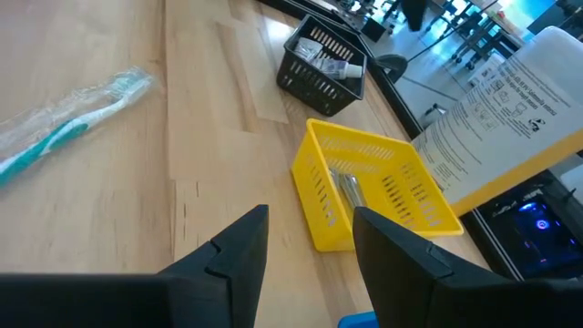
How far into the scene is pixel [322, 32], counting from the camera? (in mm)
Around 451 mm.
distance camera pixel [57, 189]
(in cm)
It's 17.8 cm away.
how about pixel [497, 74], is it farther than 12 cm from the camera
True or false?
True.
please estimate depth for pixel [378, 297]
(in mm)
84 mm, roughly.
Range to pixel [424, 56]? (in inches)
About 159.7 in.
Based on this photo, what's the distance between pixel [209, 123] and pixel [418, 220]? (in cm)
About 23.6 cm, straight-line.
